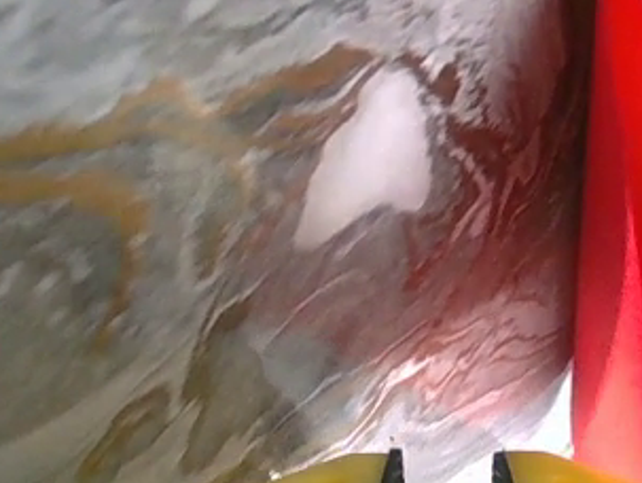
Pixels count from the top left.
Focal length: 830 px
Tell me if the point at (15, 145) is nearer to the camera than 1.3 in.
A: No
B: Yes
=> A
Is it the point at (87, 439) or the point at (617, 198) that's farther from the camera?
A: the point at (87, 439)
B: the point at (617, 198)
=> B
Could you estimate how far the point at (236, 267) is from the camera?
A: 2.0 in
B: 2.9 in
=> B
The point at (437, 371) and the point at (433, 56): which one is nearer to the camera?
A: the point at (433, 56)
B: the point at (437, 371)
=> A
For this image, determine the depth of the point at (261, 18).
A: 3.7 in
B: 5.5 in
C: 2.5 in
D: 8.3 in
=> C
